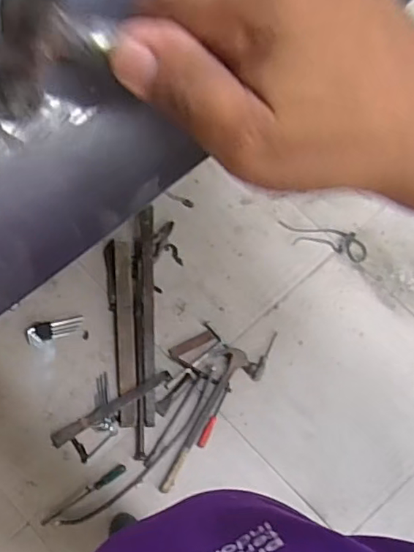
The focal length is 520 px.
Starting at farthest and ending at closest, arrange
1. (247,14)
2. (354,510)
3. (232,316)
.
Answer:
(232,316), (354,510), (247,14)

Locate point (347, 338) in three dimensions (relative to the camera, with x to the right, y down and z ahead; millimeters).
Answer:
(383, 187, 1501)

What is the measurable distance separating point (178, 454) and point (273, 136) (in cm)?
122.5

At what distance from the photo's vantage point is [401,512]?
1.286 metres

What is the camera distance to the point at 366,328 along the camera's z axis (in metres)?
1.512

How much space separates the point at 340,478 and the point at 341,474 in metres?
0.012

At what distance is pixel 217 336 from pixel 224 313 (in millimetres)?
75

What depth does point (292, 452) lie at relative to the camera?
135.2cm

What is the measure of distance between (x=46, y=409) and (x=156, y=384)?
1.032 feet

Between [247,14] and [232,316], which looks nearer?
[247,14]

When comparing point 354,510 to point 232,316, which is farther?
point 232,316

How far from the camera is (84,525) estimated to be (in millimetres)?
1233

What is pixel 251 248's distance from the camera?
1595mm

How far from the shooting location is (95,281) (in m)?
1.502

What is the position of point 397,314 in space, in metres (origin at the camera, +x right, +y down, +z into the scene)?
(0.517, 0.124, 1.533)

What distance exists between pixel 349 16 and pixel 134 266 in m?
1.328

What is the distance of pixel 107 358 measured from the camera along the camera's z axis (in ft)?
4.656

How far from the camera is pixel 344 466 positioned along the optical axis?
1.345 meters

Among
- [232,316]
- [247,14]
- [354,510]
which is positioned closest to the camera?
[247,14]

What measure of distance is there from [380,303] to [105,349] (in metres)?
0.775

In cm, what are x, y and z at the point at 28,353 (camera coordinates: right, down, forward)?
(-50.2, 21.7, 140.9)

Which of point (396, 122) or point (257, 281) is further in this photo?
point (257, 281)

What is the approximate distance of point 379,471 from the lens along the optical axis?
52.75 inches
